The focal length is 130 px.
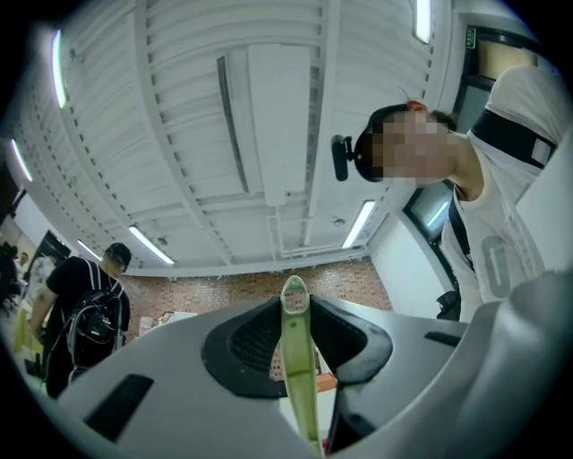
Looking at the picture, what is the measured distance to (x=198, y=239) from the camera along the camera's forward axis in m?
2.404

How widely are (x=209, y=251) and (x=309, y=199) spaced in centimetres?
242.0

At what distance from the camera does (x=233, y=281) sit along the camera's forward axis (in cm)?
271.2

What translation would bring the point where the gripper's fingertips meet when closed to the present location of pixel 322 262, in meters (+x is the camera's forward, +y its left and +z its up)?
(2.922, -0.709, -0.711)

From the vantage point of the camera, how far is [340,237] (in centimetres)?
305.8

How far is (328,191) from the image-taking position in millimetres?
2066

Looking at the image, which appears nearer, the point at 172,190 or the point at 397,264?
the point at 172,190

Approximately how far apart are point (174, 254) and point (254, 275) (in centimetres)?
206.8

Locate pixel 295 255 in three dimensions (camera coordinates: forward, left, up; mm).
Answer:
(2862, -72, -556)

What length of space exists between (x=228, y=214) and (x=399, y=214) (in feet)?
10.344

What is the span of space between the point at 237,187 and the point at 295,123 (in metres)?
1.143

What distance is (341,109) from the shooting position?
119.1 cm

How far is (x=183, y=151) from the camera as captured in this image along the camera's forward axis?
1.243 meters

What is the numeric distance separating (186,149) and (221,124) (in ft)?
1.772

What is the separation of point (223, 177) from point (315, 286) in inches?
101.83

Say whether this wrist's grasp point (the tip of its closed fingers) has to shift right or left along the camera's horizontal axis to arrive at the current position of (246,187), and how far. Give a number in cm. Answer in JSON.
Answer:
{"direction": "left", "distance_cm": 53.8}

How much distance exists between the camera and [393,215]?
229.5 cm

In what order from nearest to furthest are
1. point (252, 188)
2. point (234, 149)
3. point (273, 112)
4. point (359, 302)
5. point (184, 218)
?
point (273, 112) → point (234, 149) → point (252, 188) → point (184, 218) → point (359, 302)

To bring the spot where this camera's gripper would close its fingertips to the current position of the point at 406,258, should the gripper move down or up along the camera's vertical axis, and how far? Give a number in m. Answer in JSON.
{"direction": "down", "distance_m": 0.492}

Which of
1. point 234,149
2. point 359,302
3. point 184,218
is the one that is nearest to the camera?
point 234,149

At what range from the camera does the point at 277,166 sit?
1.332m

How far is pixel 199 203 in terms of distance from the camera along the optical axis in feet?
6.096

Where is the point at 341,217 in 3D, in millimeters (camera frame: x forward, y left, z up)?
(2559, -978, 230)

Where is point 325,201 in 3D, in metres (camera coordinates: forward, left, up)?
(2.215, -0.568, 0.470)

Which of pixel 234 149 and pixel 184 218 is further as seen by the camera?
pixel 184 218

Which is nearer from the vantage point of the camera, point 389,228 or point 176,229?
point 176,229

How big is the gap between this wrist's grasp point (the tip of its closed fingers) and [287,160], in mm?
1415
